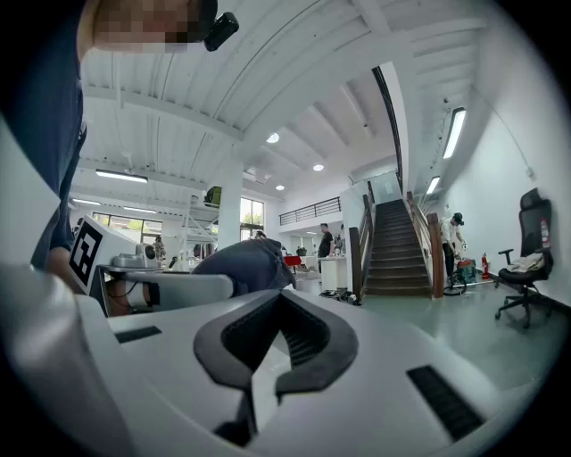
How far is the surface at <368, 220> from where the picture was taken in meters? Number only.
3.82
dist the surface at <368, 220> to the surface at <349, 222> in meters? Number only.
1.86
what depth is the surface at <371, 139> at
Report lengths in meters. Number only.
5.36
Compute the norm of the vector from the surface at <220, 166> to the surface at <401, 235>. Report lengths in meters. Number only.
4.50
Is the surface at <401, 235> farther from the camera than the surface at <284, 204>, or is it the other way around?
surface at <284, 204>
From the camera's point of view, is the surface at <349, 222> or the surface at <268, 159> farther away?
surface at <268, 159>
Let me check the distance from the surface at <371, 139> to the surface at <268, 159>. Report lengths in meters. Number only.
5.32
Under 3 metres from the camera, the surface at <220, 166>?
Yes
